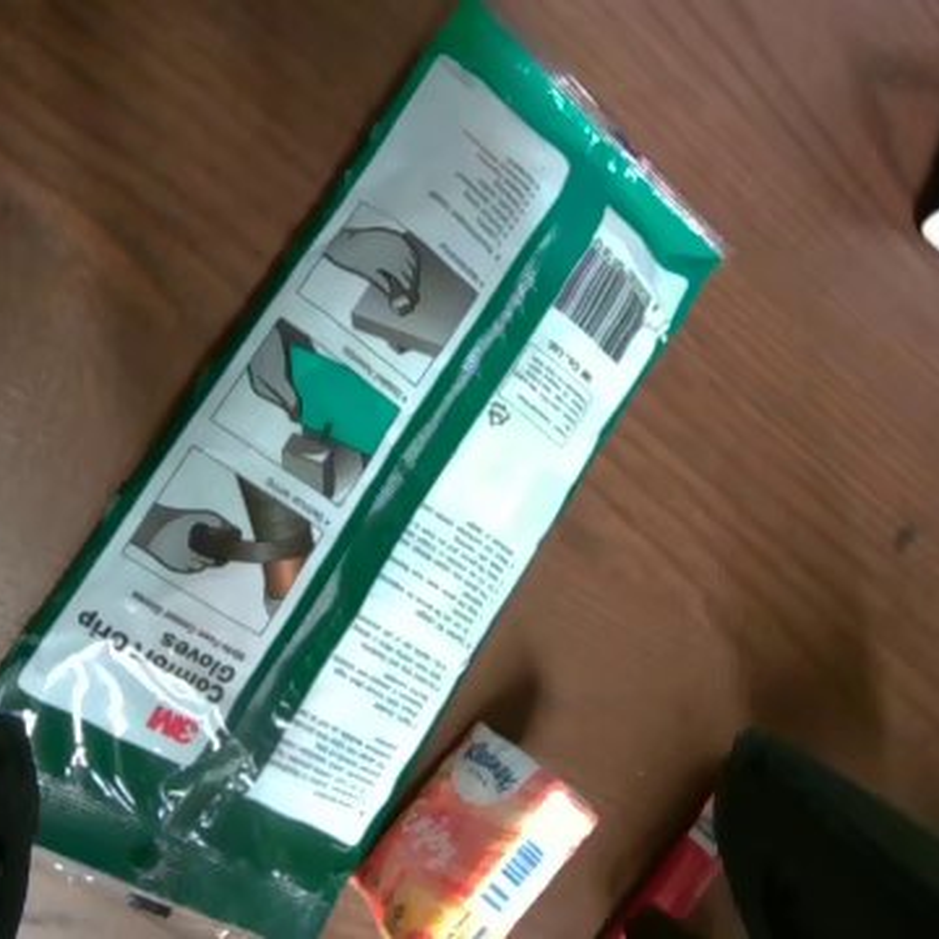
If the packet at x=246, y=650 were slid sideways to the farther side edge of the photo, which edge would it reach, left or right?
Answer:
Right.
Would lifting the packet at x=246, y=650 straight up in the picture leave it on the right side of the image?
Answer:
No.
